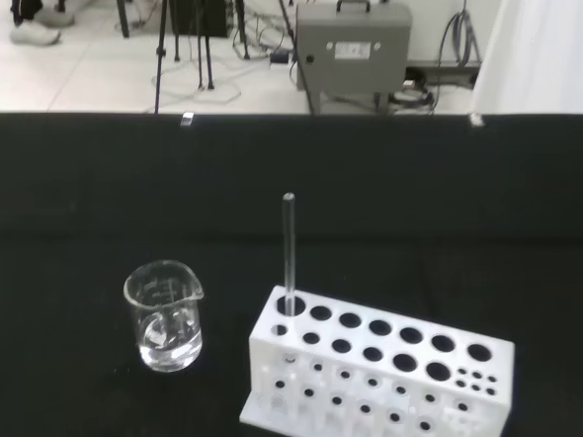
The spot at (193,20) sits 3.21 metres from the camera.
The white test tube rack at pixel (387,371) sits 0.51 metres from the camera.
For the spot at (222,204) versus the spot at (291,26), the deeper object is the spot at (291,26).
